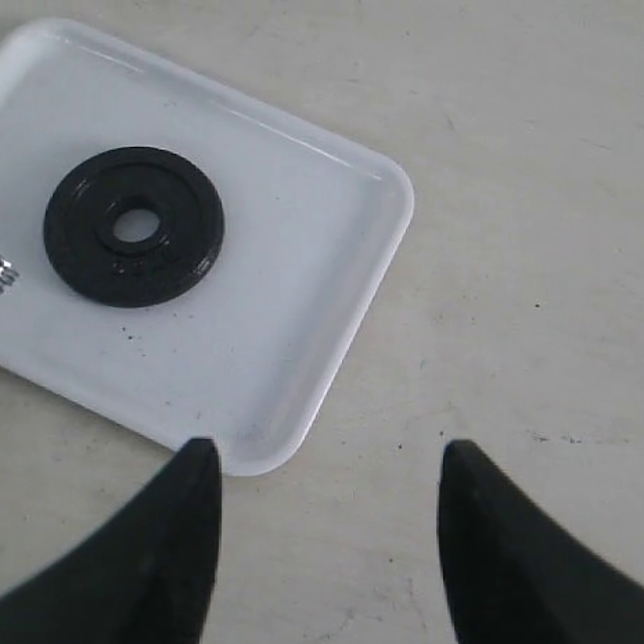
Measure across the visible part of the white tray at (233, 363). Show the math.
Real size ≈ 19.5 cm
Edge pixels: (59, 392), (210, 80)
Size in the image = √((210 − 59)² + (392 − 80)²) = 347 px
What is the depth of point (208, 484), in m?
0.100
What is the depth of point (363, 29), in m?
0.433
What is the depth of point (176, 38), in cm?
42.1
